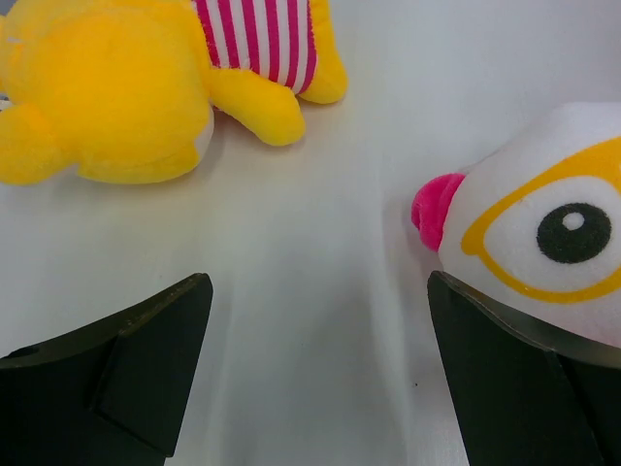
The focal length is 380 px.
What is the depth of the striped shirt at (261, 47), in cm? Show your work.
Real size ≈ 5.8 cm
Edge pixels: (208, 47), (314, 47)
Size in the image = 314 − 208 = 106 px
Depth = focal length × real size / size in the image = 380 × 5.8 / 106 = 20.8 cm
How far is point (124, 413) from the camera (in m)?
0.085
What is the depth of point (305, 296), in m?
0.197
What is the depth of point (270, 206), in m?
0.221
